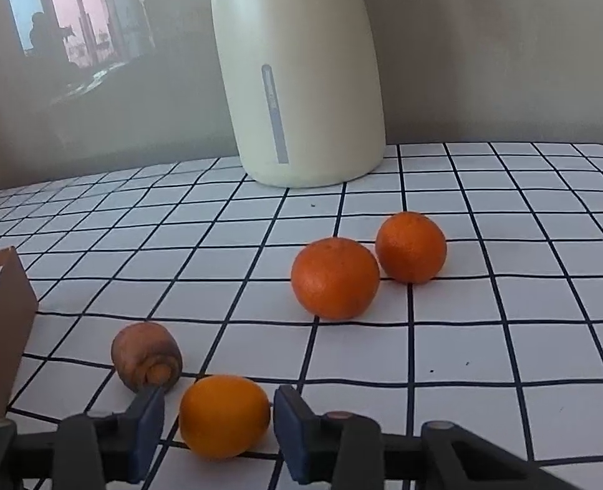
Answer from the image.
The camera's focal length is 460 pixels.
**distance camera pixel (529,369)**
7 in

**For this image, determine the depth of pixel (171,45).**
19 in

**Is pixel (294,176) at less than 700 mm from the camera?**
yes

